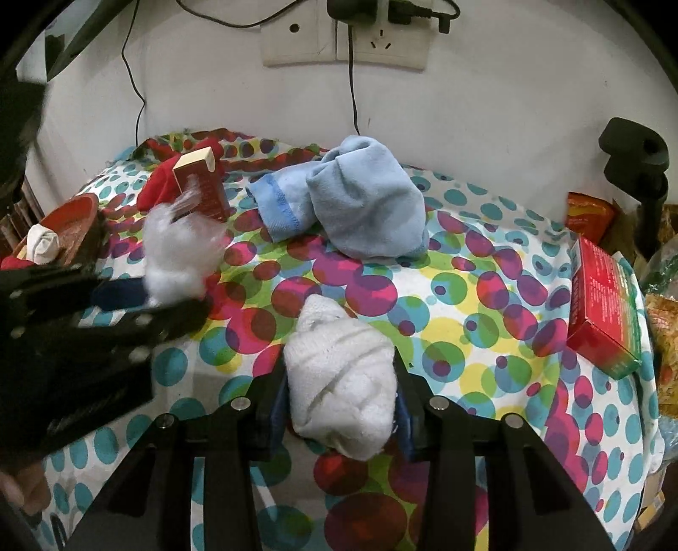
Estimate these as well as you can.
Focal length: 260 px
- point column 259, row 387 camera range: 9cm.
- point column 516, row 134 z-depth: 18cm.
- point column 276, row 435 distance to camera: 7cm.
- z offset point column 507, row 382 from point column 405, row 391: 3cm.
